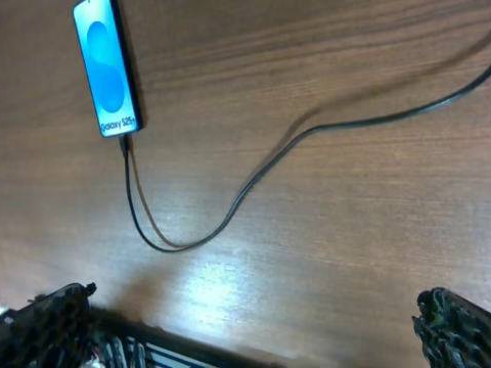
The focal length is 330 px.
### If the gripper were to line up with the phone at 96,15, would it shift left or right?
left

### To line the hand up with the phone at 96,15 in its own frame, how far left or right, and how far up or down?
left 0.182 m and up 0.089 m

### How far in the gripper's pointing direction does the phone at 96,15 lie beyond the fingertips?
approx. 0.353 m

